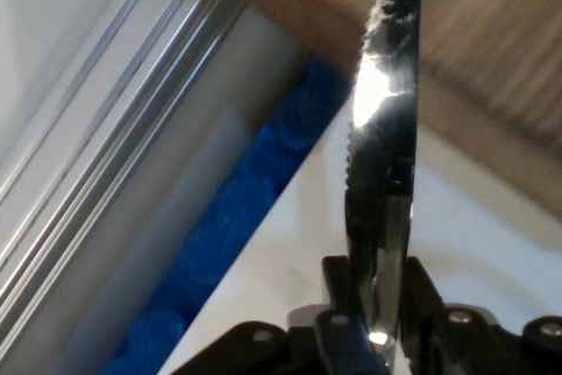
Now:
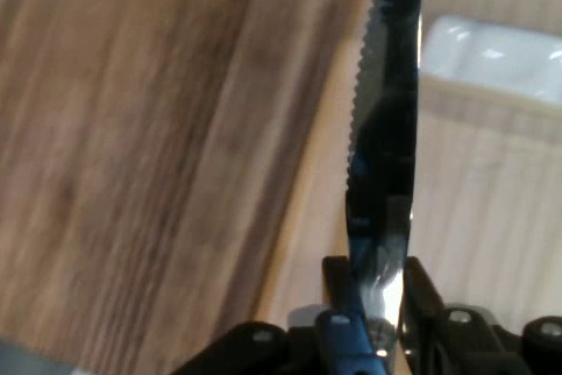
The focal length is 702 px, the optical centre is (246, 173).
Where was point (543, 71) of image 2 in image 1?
out of view
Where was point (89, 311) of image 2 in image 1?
[526, 26]
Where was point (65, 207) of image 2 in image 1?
out of view
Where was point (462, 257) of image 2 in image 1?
out of view
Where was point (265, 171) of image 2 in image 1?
out of view
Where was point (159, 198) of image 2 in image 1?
out of view
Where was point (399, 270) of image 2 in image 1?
moved
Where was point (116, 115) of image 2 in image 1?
out of view
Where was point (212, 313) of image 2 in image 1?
out of view
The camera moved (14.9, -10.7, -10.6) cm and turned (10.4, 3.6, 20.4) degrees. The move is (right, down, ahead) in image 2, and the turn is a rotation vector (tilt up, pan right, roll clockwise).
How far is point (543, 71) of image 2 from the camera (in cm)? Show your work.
Same point in image 1: out of view, so can't triangulate
Estimated depth ~ 40.6 cm
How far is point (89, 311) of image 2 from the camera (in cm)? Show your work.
Same point in image 1: (526, 26)
Lens distortion: small
Without the rotation = (526, 26) rotated by (-10.4, -3.6, -20.4) degrees = (426, 79)
Disparity in x = 426 - 89 = 337 px
Pixels from centre = 426 - 246 = 180 px
Depth = (focal length * move right - pixels from centre * move ahead) / disparity = (702 * 14.9 - 180 * (-10.6)) / 337 = (10459.8 - (-1908)) / 337 = 12367.8 / 337 = 36.7 cm
